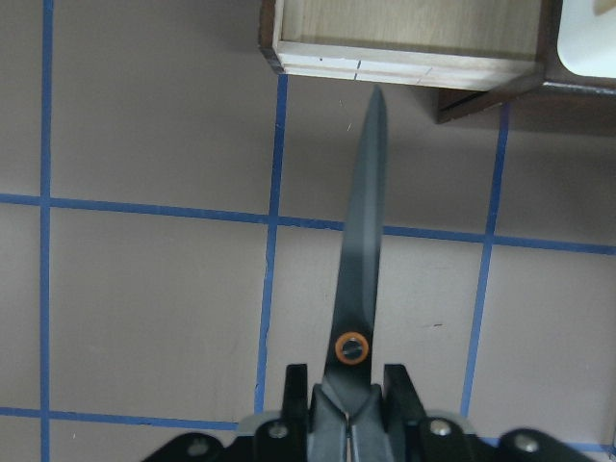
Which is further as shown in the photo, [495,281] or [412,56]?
[495,281]

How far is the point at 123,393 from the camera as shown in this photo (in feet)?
1.64

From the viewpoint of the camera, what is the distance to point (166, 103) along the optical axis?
0.46 metres

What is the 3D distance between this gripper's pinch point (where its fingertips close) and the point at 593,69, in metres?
0.24

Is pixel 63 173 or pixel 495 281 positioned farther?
pixel 495 281

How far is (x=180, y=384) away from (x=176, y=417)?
40mm

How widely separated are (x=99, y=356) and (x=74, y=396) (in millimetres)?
56

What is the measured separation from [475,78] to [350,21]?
105 millimetres

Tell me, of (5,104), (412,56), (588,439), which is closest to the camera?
(412,56)

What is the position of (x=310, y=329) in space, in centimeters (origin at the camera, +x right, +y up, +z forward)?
(-0.2, -11.2, 49.9)

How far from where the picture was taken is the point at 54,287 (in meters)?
0.48

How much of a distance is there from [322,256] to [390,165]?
12.3 cm

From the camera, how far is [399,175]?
479 mm

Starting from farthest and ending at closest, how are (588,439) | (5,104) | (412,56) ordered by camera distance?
(588,439) > (5,104) > (412,56)

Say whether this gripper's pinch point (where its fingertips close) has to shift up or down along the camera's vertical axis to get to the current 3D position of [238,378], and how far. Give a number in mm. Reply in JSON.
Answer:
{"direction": "down", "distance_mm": 110}

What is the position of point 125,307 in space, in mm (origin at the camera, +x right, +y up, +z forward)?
(-204, -85, 487)

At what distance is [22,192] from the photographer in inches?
18.33

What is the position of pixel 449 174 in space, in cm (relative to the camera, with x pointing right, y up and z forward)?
(14.8, 6.0, 48.1)

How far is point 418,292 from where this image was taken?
498mm

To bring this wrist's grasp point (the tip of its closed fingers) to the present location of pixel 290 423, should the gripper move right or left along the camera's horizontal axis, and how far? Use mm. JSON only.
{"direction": "left", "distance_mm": 18}

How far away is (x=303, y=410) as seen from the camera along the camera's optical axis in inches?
4.96

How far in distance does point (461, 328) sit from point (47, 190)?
0.47 m

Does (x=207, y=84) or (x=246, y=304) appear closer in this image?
(x=207, y=84)

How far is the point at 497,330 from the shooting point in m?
0.51

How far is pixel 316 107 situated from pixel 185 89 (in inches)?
5.35

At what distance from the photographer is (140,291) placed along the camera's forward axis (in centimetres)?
48.5

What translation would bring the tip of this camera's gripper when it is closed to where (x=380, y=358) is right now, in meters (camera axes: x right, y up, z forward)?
(0.066, -0.088, 0.347)
